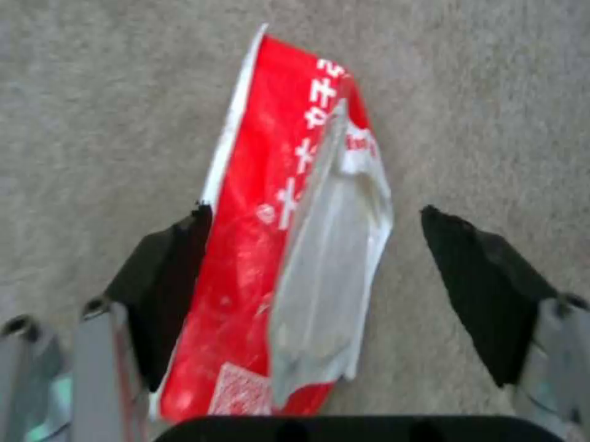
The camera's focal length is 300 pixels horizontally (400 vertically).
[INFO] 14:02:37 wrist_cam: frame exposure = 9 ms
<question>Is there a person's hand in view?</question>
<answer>No, there isn't.</answer>
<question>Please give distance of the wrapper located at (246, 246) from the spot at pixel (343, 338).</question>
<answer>around 6.4 cm</answer>
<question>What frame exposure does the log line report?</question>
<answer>The log line reports a frame exposure of 9 ms.</answer>
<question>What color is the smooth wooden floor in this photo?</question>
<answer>It's a rough grey surface, not smooth wood.</answer>
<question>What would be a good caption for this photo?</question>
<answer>A folded red and white wrapper lies on a grey surface between two black gripper fingers.</answer>
